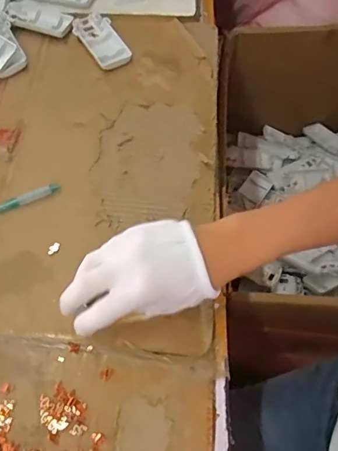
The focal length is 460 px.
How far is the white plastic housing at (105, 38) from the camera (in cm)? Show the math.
Edges: (84, 17), (118, 67)
True size ≈ 8.1 cm
Size in pixels = √((118 - 84)² + (67 - 17)²) = 60 px
Depth = focal length × true size / size in pixels = 460 × 8.1 / 60 = 62.1 cm
